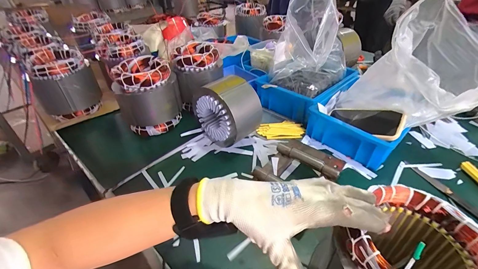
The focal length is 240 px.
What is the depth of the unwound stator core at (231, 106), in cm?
58.5
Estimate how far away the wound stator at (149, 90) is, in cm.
62.3
